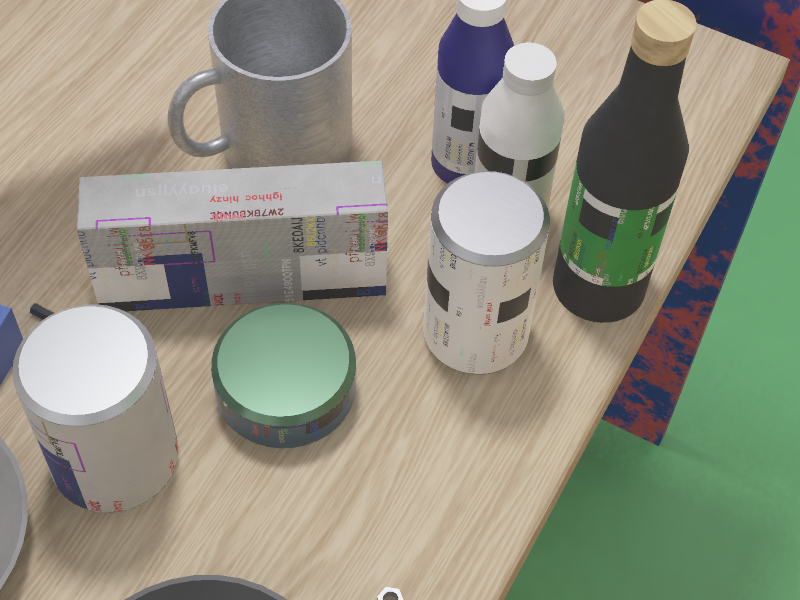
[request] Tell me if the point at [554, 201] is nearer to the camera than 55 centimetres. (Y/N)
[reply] N.
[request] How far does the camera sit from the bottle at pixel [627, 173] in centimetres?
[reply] 73.4 centimetres.
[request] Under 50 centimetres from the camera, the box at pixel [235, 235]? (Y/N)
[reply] N.
